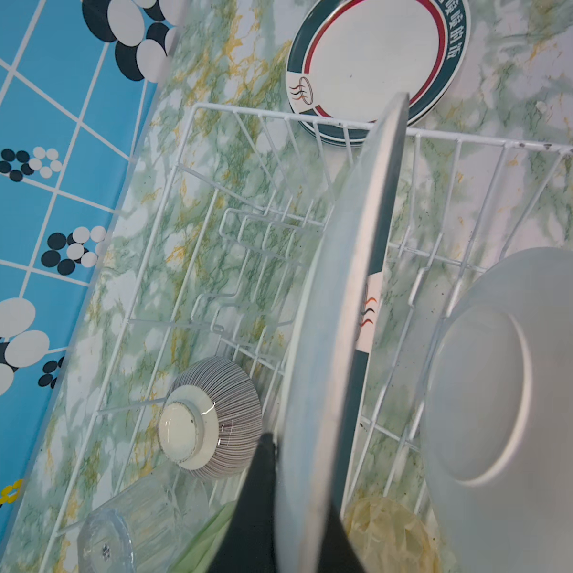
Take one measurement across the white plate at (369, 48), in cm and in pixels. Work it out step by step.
Real span: about 17.7 cm
Edges: (287, 61), (461, 61)
Span in the image = 461 - 287 = 174 px
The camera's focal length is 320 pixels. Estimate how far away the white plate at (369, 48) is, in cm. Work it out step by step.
Distance = focal length * real span / span in the image = 320 * 17.7 / 174 = 32.6 cm
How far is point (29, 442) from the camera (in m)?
0.526
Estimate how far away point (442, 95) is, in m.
0.289
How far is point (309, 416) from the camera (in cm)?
6.5
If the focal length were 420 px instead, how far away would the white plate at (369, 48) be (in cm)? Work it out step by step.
Distance = focal length * real span / span in the image = 420 * 17.7 / 174 = 42.7 cm
